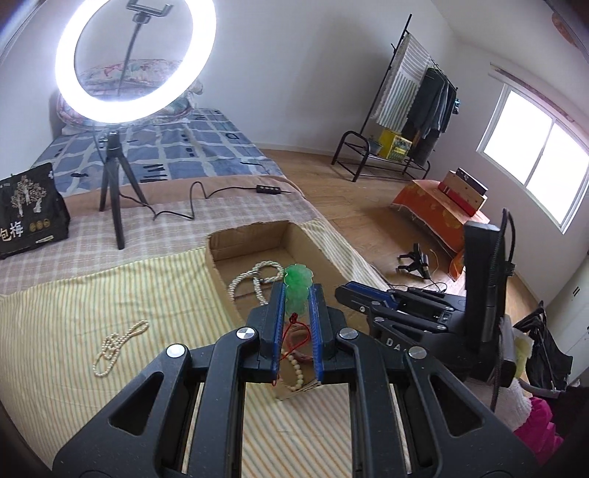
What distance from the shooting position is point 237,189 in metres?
0.572

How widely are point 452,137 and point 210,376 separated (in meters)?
3.443

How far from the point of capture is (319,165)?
6.255 feet

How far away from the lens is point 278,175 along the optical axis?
0.750 meters

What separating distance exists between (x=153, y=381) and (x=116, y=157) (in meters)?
0.393

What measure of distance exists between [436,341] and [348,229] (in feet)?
3.745

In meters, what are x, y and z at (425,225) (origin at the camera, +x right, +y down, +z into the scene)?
(0.974, -0.051, 1.512)

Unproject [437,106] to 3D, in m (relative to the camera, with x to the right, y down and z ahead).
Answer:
(1.361, -1.205, 1.620)

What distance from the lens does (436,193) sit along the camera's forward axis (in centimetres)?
150.3

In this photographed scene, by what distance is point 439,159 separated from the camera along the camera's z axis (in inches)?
100.36

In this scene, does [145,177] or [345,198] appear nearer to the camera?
[145,177]

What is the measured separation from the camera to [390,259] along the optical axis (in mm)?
1150

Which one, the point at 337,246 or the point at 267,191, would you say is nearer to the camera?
the point at 337,246

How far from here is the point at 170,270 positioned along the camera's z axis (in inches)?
12.66

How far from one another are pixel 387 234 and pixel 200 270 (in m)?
1.241

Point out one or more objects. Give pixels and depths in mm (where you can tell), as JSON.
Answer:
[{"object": "open cardboard box", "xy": [221, 272]}, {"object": "green jade pendant", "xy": [298, 285], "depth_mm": 119}, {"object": "small pearl strand", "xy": [120, 342]}, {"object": "yellow striped cloth", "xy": [74, 294]}, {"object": "long pearl necklace", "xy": [254, 279]}]

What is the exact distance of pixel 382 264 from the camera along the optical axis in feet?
3.552
